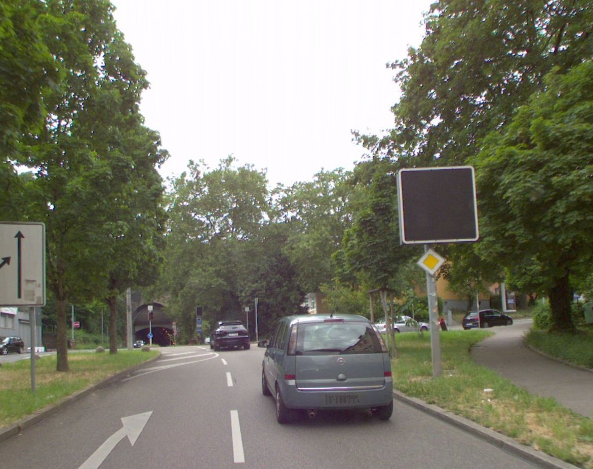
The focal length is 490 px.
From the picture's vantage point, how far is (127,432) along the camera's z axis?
6.26m

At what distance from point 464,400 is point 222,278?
43918mm

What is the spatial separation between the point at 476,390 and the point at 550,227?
439 cm

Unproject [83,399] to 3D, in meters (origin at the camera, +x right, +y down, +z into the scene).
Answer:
(-4.27, 3.19, 9.00)

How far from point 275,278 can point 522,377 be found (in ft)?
123

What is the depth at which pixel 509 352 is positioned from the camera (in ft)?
53.3

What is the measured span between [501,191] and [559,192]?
1.11 metres

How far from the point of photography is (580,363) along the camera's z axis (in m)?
11.3

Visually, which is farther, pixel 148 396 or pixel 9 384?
pixel 9 384

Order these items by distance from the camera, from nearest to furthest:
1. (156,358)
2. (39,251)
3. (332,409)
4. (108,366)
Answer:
(332,409) → (39,251) → (108,366) → (156,358)

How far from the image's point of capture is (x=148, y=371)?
14.4 m

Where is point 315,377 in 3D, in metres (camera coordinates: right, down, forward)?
(0.22, 1.82, 6.19)

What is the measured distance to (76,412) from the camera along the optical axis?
769 centimetres

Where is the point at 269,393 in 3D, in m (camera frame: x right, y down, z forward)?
(-0.54, 2.91, 8.83)

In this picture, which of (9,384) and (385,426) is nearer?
(385,426)

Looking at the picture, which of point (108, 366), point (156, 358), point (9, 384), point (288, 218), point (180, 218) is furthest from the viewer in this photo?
point (288, 218)

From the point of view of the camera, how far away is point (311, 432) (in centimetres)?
627

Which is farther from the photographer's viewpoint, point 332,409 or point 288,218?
point 288,218

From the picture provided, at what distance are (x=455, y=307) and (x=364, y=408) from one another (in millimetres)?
56710

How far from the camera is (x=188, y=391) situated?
32.6 feet

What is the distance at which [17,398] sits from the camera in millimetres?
7547

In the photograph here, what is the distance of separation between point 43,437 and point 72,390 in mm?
3408

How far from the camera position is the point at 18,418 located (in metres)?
6.58
